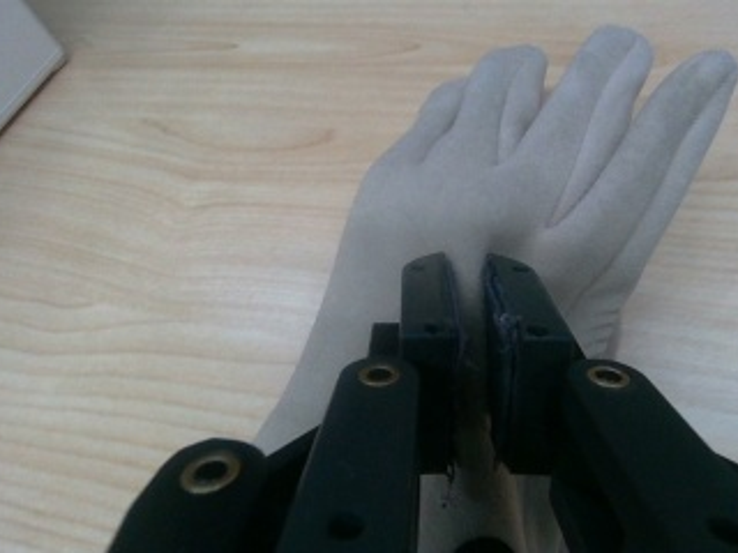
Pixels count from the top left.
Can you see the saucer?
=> nope
